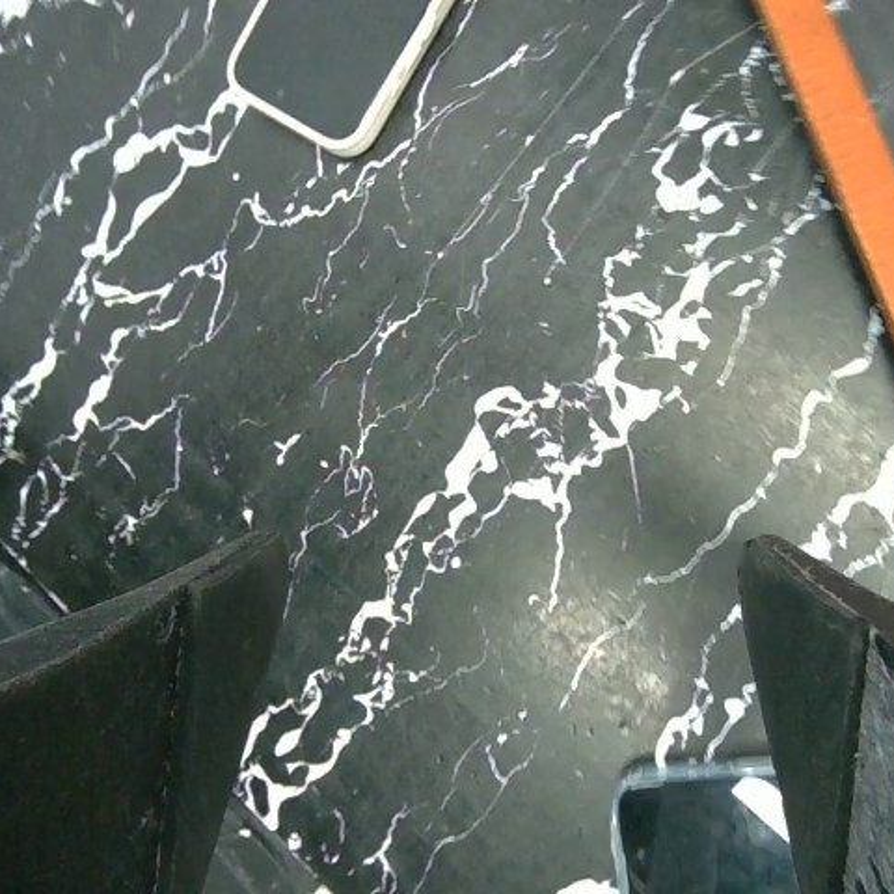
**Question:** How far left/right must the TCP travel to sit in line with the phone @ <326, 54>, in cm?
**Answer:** 8.4 cm to the left or so.

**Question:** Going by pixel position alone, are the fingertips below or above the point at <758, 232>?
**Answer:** In the image, the fingertips are below the point at <758, 232>.

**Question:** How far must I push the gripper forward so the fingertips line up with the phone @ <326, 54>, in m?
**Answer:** Approx. 0.268 m.

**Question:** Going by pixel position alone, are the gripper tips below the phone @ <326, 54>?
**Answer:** Yes.

